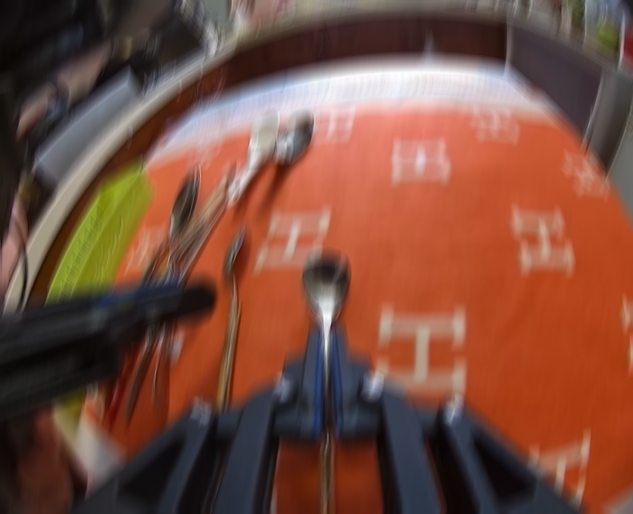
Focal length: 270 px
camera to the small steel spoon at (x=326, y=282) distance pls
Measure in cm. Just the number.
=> 13.7
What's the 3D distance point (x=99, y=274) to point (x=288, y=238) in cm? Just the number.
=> 21.5
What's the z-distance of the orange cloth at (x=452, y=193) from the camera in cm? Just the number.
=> 16.4
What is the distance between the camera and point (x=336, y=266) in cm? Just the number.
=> 14.1
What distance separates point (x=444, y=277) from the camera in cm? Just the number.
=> 13.4
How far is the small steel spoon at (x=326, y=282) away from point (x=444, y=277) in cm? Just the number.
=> 6.6
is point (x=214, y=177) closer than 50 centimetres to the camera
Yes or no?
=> Yes
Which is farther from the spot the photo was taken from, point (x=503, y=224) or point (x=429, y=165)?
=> point (x=429, y=165)
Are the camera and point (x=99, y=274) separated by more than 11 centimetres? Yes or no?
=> Yes
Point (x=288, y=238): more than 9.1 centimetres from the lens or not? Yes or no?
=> Yes
